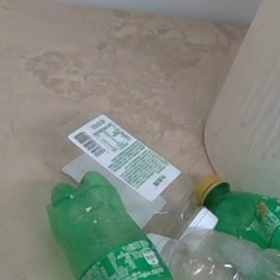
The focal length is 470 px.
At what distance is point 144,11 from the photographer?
0.69 metres

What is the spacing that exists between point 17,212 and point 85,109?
15.1 centimetres

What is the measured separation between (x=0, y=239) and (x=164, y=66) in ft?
1.07

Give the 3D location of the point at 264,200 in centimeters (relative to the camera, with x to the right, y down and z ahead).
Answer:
(10.6, 5.1, 39.1)

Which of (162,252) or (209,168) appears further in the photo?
(209,168)

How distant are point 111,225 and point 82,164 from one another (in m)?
0.09

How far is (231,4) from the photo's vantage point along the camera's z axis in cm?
74.0

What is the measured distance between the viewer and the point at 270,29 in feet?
1.30

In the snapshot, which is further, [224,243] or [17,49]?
[17,49]

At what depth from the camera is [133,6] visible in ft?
2.29

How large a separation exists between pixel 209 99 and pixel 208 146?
9.9 centimetres

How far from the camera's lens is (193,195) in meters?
0.44

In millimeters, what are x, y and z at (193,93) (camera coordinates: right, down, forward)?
(67, -58, 582)

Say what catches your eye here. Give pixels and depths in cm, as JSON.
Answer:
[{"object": "green bottle", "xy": [122, 275], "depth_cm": 30.8}]

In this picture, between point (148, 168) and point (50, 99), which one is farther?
point (50, 99)

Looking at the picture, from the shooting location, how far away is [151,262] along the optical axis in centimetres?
31.9

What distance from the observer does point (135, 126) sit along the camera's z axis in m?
0.51

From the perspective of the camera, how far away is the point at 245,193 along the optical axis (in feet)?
1.35
